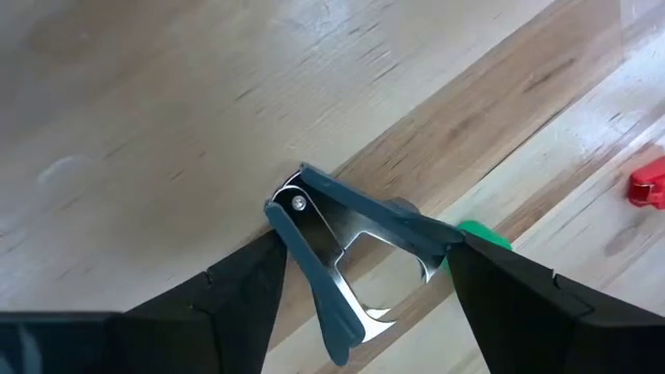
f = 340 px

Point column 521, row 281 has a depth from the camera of 6.9 cm.
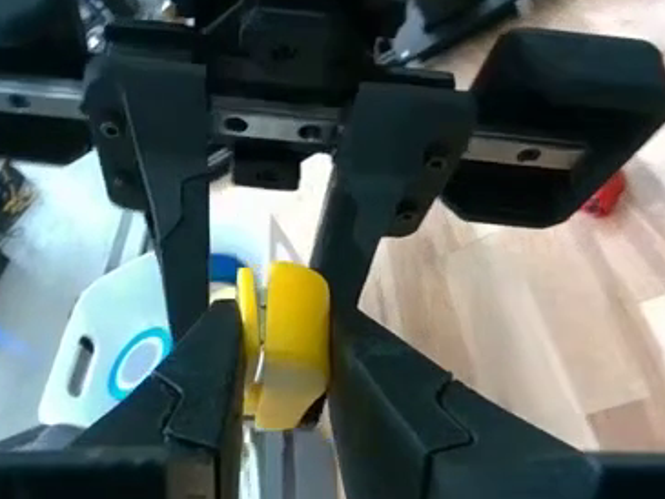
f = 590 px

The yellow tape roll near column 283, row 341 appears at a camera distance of 9.0 cm.
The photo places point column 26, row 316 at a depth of 289.4 cm.
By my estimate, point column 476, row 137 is 16.1 cm from the camera.
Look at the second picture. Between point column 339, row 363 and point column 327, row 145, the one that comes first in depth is point column 339, row 363.
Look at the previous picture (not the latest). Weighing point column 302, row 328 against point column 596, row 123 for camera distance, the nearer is point column 302, row 328.
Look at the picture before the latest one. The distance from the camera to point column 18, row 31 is 6.6 cm.
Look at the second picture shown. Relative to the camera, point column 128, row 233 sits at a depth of 291.1 cm.
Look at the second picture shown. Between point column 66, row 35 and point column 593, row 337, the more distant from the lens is point column 593, row 337.
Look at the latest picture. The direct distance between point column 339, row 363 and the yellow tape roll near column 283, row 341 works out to 0.9 cm.
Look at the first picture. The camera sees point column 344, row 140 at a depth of 10.2 cm.
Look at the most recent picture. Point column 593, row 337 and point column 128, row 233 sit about 284.3 cm from each other.
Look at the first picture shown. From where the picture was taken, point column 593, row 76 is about 13.4 cm away.
